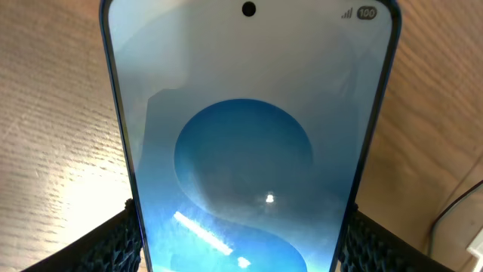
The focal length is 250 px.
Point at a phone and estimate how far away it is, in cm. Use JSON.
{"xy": [249, 78], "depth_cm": 7.1}
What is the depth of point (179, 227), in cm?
8.9
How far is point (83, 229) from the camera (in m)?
0.16
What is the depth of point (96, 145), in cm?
14.5
